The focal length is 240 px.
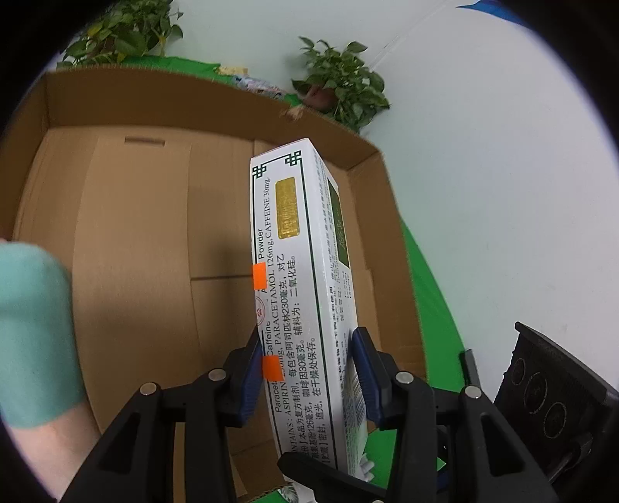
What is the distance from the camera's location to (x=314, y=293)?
0.099 meters

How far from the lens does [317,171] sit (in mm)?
112

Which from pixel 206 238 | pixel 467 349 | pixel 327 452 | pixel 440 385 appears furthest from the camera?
pixel 467 349

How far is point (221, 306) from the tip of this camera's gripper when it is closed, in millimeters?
92

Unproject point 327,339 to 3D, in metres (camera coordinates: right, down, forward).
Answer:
(0.007, 0.032, 0.093)

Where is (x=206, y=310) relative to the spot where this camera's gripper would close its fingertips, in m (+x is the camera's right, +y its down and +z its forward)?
(-0.083, 0.005, 0.046)

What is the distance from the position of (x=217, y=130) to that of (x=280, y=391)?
267 millimetres

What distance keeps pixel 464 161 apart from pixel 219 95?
68.5cm

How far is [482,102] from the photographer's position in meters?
0.470

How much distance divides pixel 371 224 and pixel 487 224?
44.8 centimetres

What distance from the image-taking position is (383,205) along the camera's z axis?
0.323 meters

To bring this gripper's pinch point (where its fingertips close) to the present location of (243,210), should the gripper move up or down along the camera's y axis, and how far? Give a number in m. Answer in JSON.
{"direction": "up", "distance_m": 0.087}

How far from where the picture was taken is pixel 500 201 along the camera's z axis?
48.2cm

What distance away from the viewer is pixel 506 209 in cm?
47.0

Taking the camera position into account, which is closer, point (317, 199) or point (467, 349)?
point (317, 199)

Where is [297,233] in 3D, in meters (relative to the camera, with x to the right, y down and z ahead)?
(-0.005, -0.012, 0.106)

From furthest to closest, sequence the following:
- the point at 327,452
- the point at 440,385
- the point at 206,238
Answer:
the point at 440,385 > the point at 206,238 > the point at 327,452

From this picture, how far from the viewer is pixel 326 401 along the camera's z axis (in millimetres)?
89

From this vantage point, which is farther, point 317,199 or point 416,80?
point 416,80

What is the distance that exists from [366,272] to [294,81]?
101.7 centimetres

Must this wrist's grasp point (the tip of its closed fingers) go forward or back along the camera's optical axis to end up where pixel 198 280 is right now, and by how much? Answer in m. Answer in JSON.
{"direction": "forward", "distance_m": 0.050}

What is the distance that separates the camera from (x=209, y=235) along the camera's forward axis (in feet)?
0.656

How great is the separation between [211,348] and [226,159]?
0.194 meters

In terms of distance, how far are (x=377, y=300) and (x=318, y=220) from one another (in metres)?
0.243

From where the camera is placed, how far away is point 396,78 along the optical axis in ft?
2.355

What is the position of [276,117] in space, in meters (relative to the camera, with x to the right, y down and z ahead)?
(-0.039, -0.170, 0.243)

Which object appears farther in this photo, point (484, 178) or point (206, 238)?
point (484, 178)
